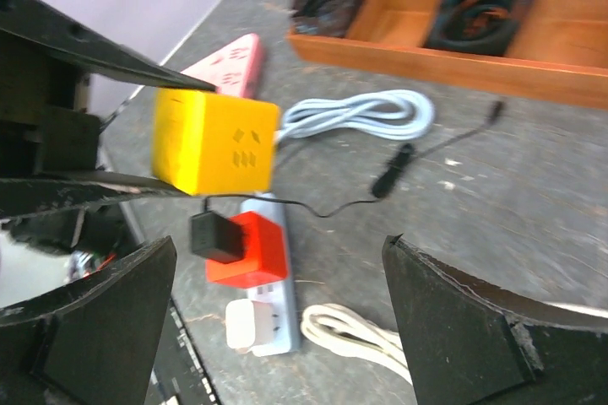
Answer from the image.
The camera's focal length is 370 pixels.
Q: Which wording, farther from or closer to, turns 'the yellow cube at (216, 128) is ___ the lens than the white plug' into an incorrect statement?
A: Farther from
Q: Going to the pink triangular socket block at (228, 69) and then back again, does the gripper move leftward first, in the camera's view?
A: Yes
